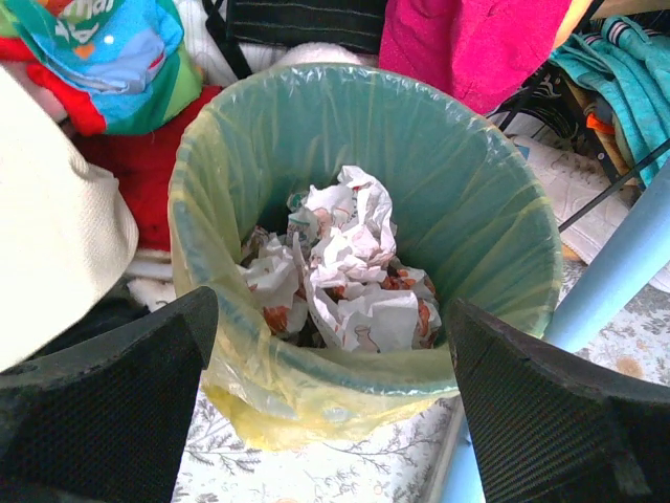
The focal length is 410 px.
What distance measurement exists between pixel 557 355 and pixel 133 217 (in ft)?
1.202

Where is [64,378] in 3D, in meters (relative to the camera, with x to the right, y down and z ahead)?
(-0.046, 0.021, 0.069)

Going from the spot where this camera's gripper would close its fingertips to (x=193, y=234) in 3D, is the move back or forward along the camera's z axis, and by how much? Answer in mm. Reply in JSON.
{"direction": "forward", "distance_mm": 65}

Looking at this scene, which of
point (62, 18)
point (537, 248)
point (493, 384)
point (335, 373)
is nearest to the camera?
point (493, 384)

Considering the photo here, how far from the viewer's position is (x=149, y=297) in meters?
0.415

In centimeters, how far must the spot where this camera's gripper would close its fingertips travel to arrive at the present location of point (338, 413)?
11.1

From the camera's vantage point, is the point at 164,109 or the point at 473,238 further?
the point at 164,109

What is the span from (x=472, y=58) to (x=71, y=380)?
0.397m

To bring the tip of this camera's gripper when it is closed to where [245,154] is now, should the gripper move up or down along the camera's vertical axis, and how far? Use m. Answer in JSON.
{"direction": "up", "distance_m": 0.093}

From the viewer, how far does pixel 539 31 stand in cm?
35.4

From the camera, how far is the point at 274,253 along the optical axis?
32.7 centimetres

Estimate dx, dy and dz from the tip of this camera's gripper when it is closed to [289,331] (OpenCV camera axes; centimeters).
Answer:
(-3.4, 4.3, 17.7)

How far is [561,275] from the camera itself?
0.249 m

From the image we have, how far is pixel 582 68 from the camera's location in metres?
0.475

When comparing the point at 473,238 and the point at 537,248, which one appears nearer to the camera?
the point at 537,248

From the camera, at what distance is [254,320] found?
20.0 cm

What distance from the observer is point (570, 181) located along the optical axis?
0.572 metres

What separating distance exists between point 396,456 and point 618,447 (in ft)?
1.370

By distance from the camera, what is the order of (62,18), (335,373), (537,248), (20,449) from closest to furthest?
1. (20,449)
2. (335,373)
3. (537,248)
4. (62,18)

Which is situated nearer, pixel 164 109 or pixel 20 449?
pixel 20 449

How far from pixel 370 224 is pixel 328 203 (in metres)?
0.042

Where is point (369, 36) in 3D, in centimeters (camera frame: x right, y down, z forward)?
(3.7, -24.2, 44.0)

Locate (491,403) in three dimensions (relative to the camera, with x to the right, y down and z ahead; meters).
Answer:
(0.041, 0.038, 0.107)

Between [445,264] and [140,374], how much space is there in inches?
12.70

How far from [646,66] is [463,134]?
0.281m

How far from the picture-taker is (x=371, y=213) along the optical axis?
1.151 ft

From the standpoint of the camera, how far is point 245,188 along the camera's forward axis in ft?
1.060
